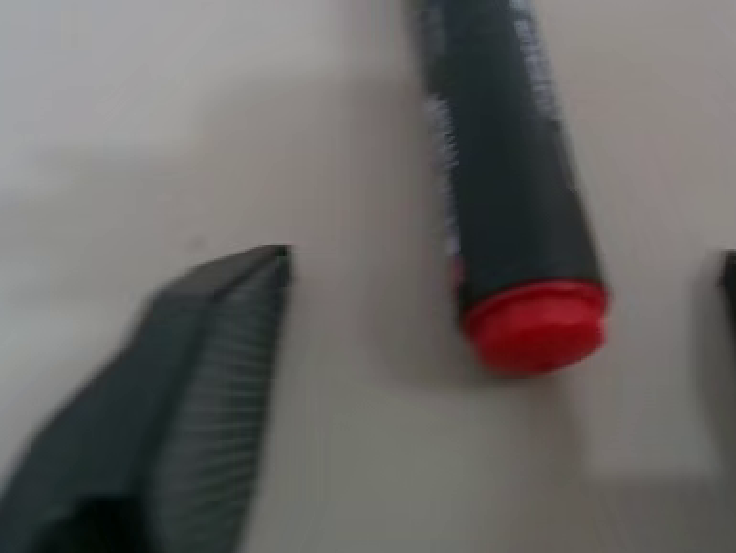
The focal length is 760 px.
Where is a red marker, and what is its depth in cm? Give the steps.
Pixel: (490, 92)
Edge pixels: (424, 77), (544, 57)
Size in the image = √((544 − 424)² + (77 − 57)²) = 122 px
Physical size ≈ 1.7 cm
Distance from the camera = focal length × physical size ÷ size in the image = 760 × 1.7 ÷ 122 = 10.6 cm
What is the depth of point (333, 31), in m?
0.128
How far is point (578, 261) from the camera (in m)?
0.088
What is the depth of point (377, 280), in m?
0.105
